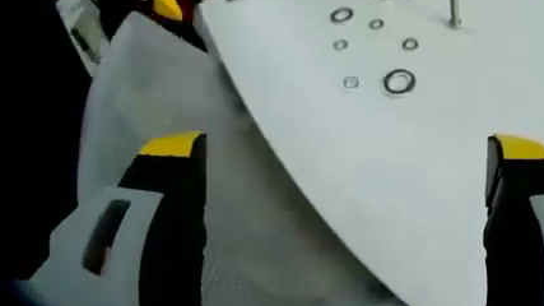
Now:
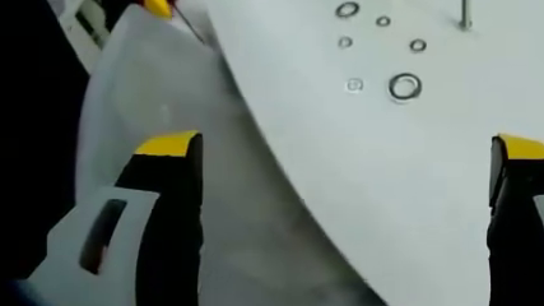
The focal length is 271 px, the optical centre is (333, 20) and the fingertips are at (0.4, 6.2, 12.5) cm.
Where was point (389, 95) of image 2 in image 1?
[384, 90]
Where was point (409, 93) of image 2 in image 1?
[404, 87]
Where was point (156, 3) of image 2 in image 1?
[166, 5]
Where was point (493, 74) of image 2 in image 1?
[485, 69]
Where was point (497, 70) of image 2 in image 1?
[488, 65]
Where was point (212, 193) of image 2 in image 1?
[215, 193]
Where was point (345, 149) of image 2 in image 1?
[342, 145]
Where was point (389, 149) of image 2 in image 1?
[385, 143]
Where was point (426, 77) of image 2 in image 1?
[419, 72]
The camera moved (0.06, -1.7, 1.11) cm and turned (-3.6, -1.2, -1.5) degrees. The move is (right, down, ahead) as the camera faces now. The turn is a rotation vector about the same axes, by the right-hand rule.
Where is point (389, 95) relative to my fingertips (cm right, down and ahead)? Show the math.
Same point in image 1: (384, 90)
Lens distortion: small
With the camera's turn undone = (384, 90) rotated by (3.6, 1.2, 1.5) degrees = (388, 74)
Disparity in y = 74 − 95 = -21 px
Pixels from centre = 74 − 20 = 54 px
Depth = (focal length × move down − pixels from centre × move ahead) ÷ disparity = (271 × (-1.7) − 54 × 1.11) ÷ (-21) = (-460.7 − 59.94) ÷ (-21) = -520.64 ÷ (-21) = 24.8 cm
Right of the camera ≈ 5.4 cm
Down from the camera ≈ 7.1 cm
Offset = (right, down, depth) − fingertips = (5.4, 7.1, 24.8) − (0.4, 6.2, 12.5) = (5.0, 0.9, 12.3) cm
Is that point where the fingertips would close? no
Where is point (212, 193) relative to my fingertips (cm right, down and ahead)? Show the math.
Same point in image 1: (215, 193)
Lens distortion: too large to triangulate
Depth by eye ≈ 20.8 cm
Right of the camera ≈ -12.0 cm
Down from the camera ≈ 17.0 cm
Offset = (right, down, depth) − fingertips = (-12.0, 17.0, 20.8) − (0.4, 6.2, 12.5) = (-12.4, 10.8, 8.3) cm
Is that point where the fingertips would close? no
